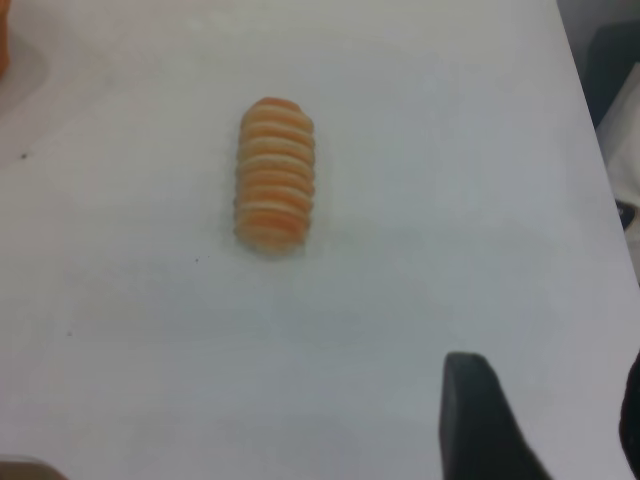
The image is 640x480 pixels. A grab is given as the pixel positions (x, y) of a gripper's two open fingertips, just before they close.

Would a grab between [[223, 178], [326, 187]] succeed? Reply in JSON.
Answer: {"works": true}

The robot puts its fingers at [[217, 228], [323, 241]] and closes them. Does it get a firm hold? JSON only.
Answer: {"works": false, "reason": "off_balance"}

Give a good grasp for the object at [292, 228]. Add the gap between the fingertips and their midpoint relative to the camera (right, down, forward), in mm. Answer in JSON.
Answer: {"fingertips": [[223, 176], [325, 181]], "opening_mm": 85, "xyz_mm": [-33, -55, 504]}

